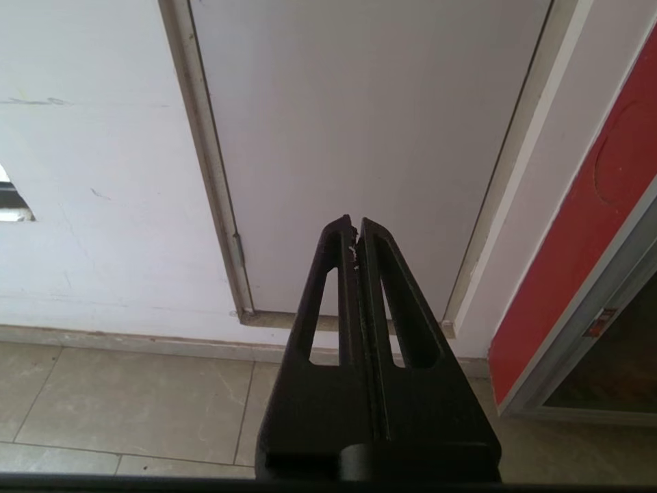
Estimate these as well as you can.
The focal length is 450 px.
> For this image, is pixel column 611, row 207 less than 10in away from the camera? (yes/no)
No.
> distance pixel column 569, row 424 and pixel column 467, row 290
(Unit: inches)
18.9in.
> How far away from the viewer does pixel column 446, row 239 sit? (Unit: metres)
0.966m.
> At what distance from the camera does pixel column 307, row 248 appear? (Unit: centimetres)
100.6cm.
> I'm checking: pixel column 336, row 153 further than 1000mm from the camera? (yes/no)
No.
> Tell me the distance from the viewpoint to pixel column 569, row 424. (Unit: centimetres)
117.6cm.
